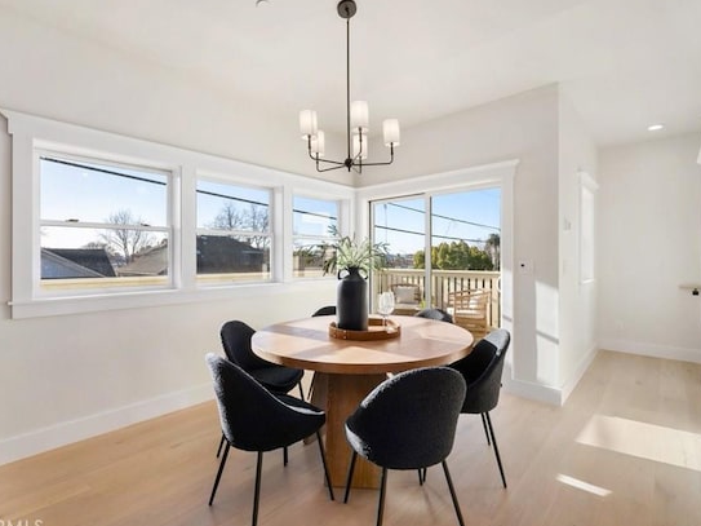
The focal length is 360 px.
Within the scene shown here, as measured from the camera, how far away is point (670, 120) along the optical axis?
11.7 ft

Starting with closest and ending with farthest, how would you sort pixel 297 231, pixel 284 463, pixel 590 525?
pixel 590 525, pixel 284 463, pixel 297 231

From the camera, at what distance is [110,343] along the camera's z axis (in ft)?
8.77

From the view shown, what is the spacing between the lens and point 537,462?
2.12 metres

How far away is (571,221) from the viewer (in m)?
3.33

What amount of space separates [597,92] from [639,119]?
978 mm

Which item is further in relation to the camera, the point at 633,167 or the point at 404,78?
the point at 633,167

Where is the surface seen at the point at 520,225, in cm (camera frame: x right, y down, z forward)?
(156, -34, 317)

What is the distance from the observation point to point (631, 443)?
2297 mm

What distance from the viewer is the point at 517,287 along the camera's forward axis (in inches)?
126

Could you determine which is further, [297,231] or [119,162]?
[297,231]

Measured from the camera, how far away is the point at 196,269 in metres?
3.24

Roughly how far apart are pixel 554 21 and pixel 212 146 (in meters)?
2.77

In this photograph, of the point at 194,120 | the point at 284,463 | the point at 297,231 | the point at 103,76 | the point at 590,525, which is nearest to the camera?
the point at 590,525

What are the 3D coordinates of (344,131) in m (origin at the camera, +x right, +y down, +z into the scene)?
(-0.07, -1.61, 4.35)

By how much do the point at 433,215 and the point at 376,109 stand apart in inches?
50.3

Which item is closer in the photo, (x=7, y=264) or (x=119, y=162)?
(x=7, y=264)

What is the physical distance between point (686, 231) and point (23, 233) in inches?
244

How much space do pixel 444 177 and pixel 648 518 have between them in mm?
2972

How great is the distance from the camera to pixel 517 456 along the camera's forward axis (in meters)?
2.19

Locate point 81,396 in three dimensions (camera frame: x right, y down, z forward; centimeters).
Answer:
(-184, 91, 255)

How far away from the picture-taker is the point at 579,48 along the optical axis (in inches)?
96.3

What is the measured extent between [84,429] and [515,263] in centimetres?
360
